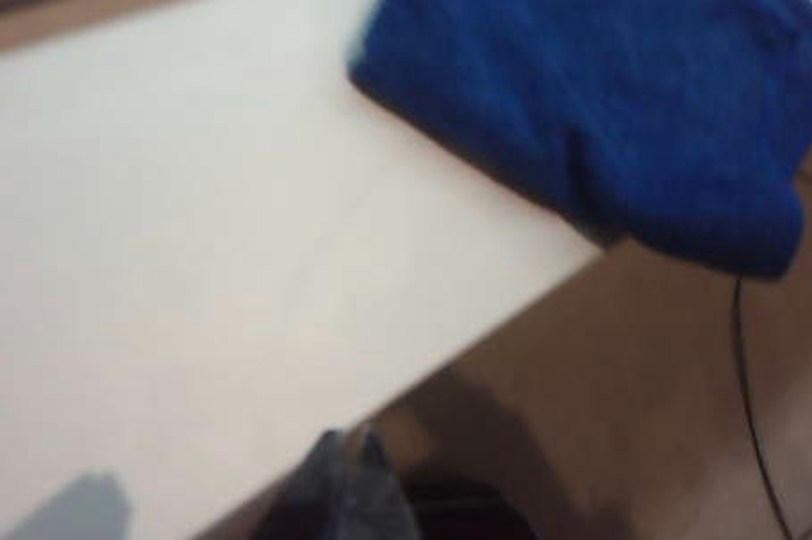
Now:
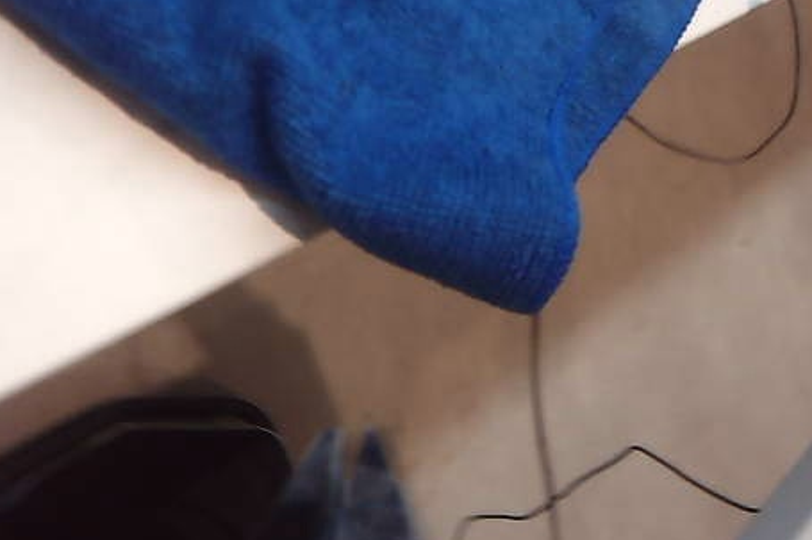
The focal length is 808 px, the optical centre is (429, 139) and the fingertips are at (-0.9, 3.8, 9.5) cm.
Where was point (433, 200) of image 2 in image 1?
[696, 206]
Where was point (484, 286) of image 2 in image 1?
[742, 259]
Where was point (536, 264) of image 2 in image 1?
[777, 239]
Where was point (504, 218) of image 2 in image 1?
[747, 211]
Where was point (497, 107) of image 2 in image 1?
[719, 146]
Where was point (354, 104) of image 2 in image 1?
[627, 152]
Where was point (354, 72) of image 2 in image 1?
[622, 134]
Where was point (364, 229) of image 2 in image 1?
[654, 228]
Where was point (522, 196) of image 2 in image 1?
[756, 197]
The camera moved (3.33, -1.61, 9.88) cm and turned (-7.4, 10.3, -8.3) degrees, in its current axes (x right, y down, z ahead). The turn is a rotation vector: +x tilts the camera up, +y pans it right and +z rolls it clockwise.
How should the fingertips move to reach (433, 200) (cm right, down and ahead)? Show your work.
In image 1: (696, 206)
Lens distortion: small
With the camera's turn undone = (696, 206) rotated by (7.4, -10.3, 8.3) degrees = (537, 127)
Parallax in x = 537 - 433 = 104 px
Pixels from centre = 537 - 429 = 108 px
Depth = (focal length * move right - pixels from centre * move ahead) / parallax = (808 * 3.33 - 108 * 9.88) / 104 = (2690.64 - 1067.04) / 104 = 1623.6 / 104 = 15.6 cm
Right of the camera = (x - centre x) * depth / focal length = (433 - 429) * 15.6 / 808 = 0.1 cm
Down from the camera = (y - centre y) * depth / focal length = (200 - 139) * 15.6 / 808 = 1.2 cm
From the fingertips = (right, down, depth) - fingertips = (0.1, 1.2, 15.6) - (-0.9, 3.8, 9.5) = (1.0, -2.6, 6.1) cm
Between the fingers? no
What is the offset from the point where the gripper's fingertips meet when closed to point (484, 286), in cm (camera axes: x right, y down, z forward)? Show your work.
In image 1: (742, 259)
Lens distortion: small
With the camera's turn undone = (742, 259) rotated by (7.4, -10.3, 8.3) degrees = (570, 182)
Parallax in y = 182 - 286 = -104 px
Pixels from centre = 182 - 139 = 43 px
Depth = (focal length * move down - pixels from centre * move ahead) / parallax = (808 * (-1.61) - 43 * 9.88) / (-104) = (-1300.88 - 424.84) / (-104) = -1725.72 / (-104) = 16.6 cm
Right of the camera = (x - centre x) * depth / focal length = (484 - 429) * 16.6 / 808 = 1.1 cm
Down from the camera = (y - centre y) * depth / focal length = (286 - 139) * 16.6 / 808 = 3.0 cm
From the fingertips = (right, down, depth) - fingertips = (1.1, 3.0, 16.6) - (-0.9, 3.8, 9.5) = (2.0, -0.8, 7.1) cm
Between the fingers? no
